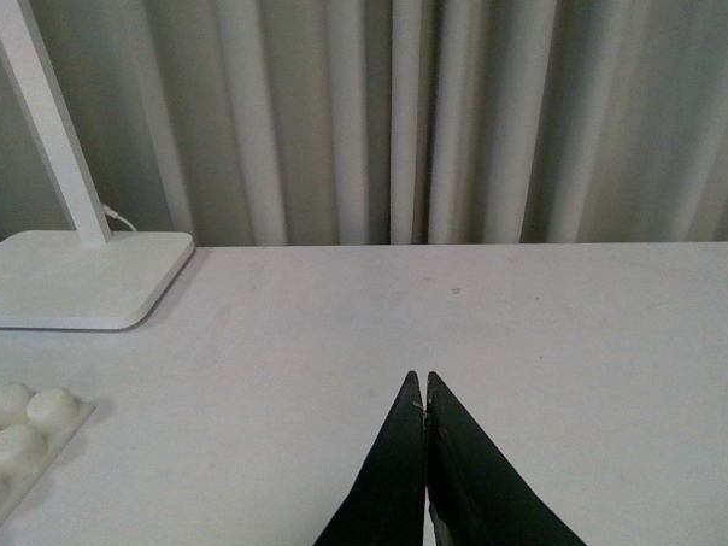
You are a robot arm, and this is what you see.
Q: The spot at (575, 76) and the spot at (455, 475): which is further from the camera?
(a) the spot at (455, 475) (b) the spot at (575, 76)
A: b
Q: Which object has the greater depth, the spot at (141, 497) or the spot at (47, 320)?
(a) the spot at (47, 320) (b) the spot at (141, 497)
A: a
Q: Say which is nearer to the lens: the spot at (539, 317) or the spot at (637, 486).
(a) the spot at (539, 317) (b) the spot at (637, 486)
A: b
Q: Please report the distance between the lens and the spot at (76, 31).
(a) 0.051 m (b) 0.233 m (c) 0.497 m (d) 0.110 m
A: c
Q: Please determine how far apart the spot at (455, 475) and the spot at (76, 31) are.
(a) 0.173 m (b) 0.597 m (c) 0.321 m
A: b
